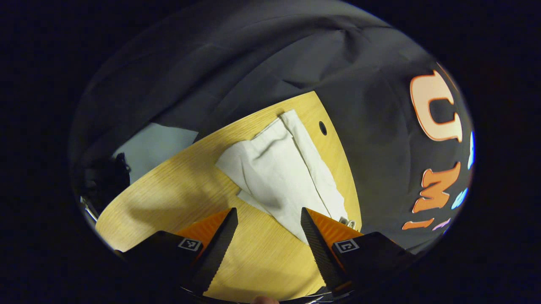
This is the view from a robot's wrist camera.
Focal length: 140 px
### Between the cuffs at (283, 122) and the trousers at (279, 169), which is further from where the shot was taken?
cuffs

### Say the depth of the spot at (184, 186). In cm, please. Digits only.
13.8

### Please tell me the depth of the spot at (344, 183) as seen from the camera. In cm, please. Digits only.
54.9

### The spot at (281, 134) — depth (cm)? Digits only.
29.2

